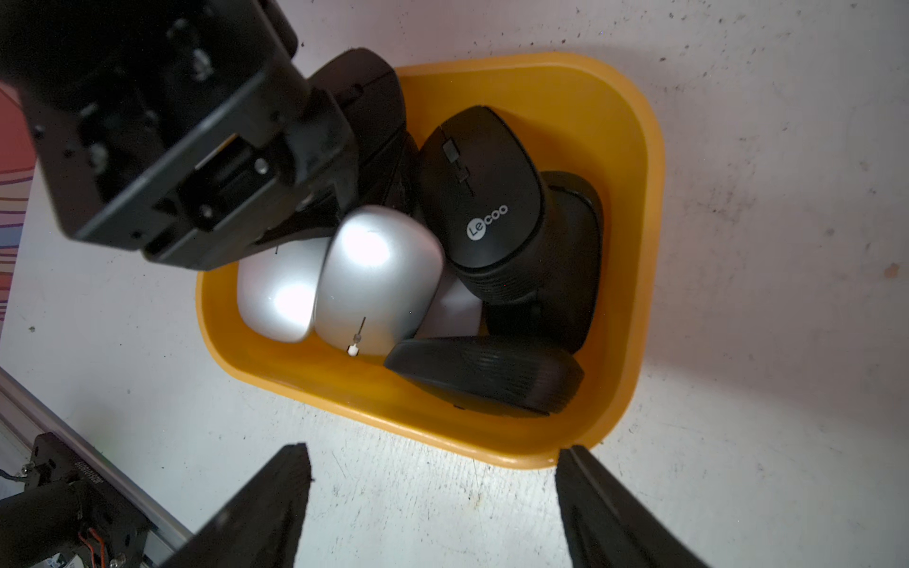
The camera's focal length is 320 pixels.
Which horizontal and vertical shift centers the end effector on the silver mouse at (383,265) (inches)?
left 1.2, up 1.0
Would the silver mouse at (383,265) remain out ahead of the end effector after it moves 4.7 inches forward? Answer yes or no.
no
